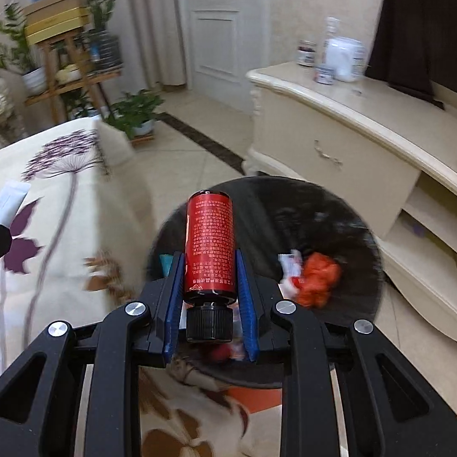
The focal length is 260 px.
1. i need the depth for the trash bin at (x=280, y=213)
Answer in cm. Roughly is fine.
Approx. 37 cm
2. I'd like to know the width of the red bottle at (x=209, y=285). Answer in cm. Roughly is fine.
Approx. 2 cm
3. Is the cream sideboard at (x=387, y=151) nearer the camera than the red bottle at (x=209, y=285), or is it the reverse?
The red bottle
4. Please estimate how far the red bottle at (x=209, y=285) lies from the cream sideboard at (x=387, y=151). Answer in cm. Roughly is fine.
Approx. 66 cm
